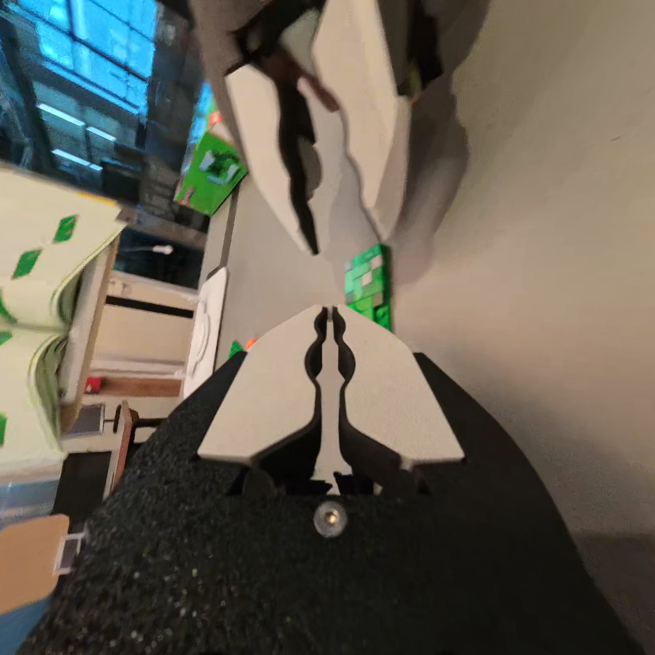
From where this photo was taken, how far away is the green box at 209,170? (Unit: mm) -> Approx. 451 mm
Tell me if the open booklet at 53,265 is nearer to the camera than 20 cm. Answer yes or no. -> No
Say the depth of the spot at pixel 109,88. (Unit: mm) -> Approx. 3803 mm
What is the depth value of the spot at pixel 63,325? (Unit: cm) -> Approx. 33.8 cm
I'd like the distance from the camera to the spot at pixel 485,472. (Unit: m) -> Approx. 0.061 m
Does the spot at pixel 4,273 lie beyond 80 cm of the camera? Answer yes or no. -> No
